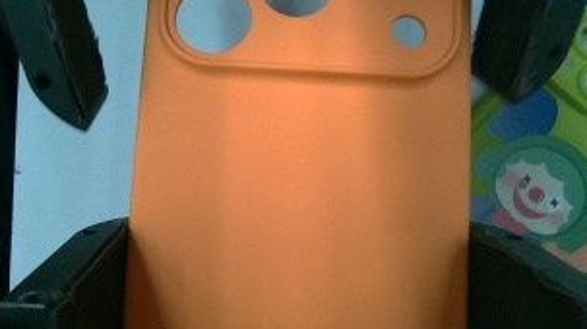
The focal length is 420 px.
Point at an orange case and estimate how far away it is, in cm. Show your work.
Location: (299, 221)
Edge pixels: (133, 207), (466, 214)
Size in pixels = sqrt((466 - 133)^2 + (214 - 207)^2) = 333 px
True size: about 6.4 cm
Distance from the camera = focal length * true size / size in pixels = 420 * 6.4 / 333 = 8.1 cm
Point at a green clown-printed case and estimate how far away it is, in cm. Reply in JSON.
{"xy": [566, 146], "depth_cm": 15.8}
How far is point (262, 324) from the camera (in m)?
0.078
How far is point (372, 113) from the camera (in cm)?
8.2
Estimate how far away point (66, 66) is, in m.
0.080
